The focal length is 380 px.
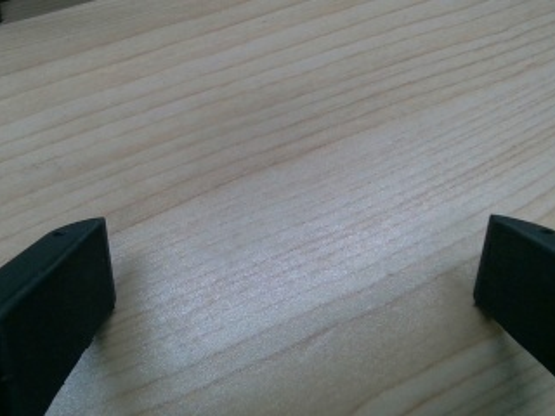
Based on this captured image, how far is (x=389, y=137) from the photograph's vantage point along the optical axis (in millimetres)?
120

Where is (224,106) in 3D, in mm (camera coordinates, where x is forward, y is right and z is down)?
(122, -18, -33)

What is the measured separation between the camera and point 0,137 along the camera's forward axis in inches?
4.41

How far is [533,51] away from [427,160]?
0.07 m

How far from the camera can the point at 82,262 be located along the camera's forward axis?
6.8cm

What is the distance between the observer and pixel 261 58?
5.23 inches

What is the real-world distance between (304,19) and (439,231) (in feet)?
0.30

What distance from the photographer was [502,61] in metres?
0.14

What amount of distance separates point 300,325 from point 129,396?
0.04 metres

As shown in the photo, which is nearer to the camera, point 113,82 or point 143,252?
point 143,252

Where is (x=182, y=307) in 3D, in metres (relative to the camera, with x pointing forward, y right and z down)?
(0.093, -0.024, 0.025)

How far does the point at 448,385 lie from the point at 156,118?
0.11 m

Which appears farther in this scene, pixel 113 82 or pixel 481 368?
pixel 113 82

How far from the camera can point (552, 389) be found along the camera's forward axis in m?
0.09

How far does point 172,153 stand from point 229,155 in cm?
1.8

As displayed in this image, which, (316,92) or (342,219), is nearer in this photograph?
(342,219)

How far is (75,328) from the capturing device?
67mm

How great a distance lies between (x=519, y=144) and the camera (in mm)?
121

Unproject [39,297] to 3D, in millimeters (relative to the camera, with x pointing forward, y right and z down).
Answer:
(56, -38, 14)

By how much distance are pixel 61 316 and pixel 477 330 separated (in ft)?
0.31

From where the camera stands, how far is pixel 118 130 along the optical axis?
0.380 ft
